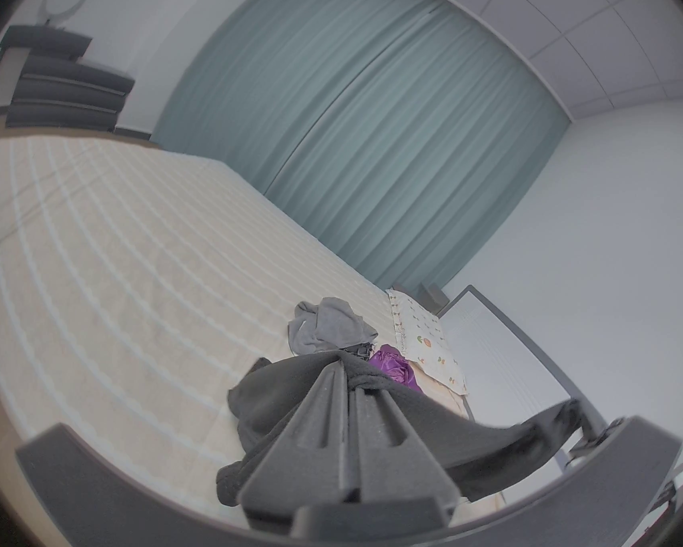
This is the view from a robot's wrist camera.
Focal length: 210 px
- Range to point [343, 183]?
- 150.6 centimetres
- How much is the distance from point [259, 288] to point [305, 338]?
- 21.7 centimetres
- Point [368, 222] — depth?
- 159.3 centimetres
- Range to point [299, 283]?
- 77.1 centimetres
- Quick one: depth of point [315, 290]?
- 81.3 centimetres
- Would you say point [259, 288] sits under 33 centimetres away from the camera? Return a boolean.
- False
